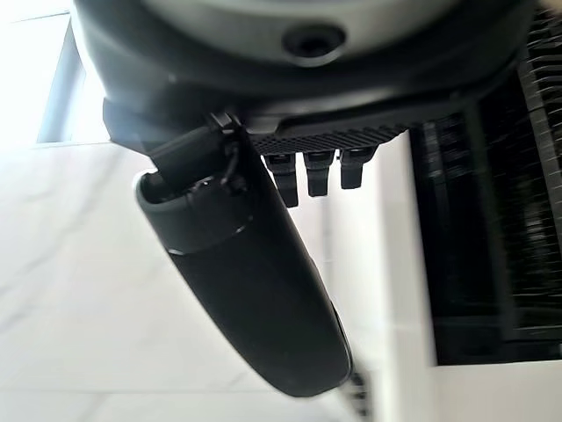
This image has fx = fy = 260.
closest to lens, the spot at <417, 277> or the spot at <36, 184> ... spot at <417, 277>
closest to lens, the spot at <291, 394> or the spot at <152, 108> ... spot at <152, 108>
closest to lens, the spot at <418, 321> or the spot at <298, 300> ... spot at <298, 300>
